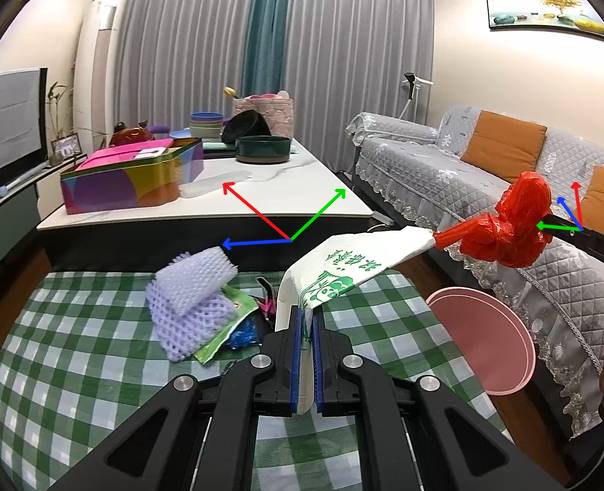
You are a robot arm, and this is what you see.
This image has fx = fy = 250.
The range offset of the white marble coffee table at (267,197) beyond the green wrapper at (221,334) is 0.130 metres.
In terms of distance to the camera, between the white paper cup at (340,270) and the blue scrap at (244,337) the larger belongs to the blue scrap.
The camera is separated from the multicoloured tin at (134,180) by 0.299 metres.
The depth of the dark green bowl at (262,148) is 0.562 metres.
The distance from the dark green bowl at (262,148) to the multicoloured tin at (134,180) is 0.334 metres.
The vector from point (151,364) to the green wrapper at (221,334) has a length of 0.093 metres.
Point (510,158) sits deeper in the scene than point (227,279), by 0.642 metres.
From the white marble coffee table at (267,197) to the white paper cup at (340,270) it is 0.278 metres.
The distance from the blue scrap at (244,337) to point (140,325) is 0.146 metres.
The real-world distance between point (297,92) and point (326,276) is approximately 2.167 metres.
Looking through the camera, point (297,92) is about 1.843 metres away.
